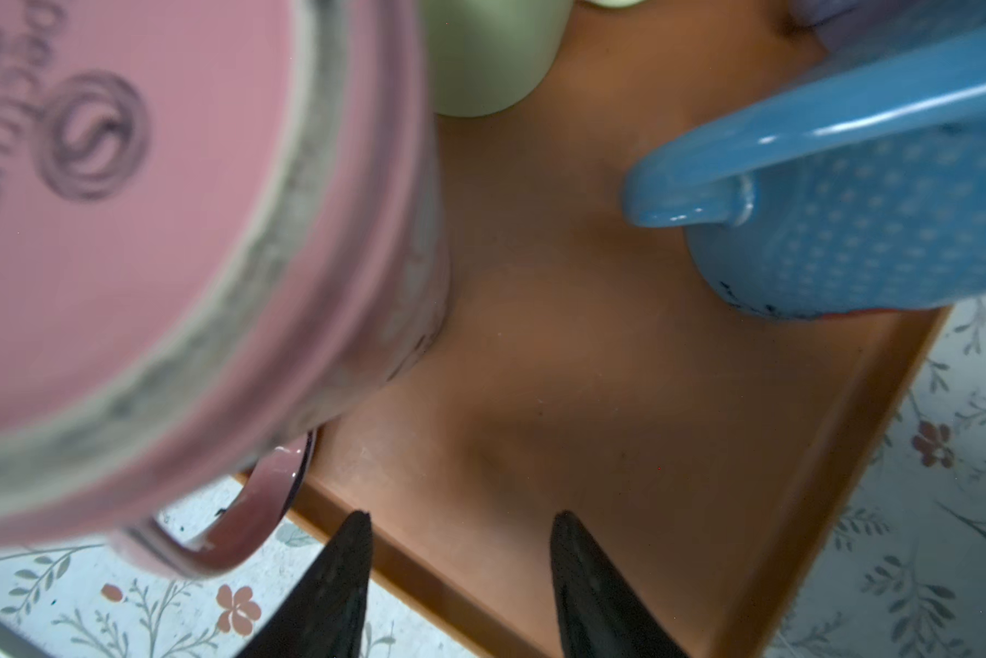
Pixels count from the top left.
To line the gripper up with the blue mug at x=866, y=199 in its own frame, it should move 9.9 centimetres to the right and 7.2 centimetres up.
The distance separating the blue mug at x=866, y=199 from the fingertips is 12.6 centimetres.
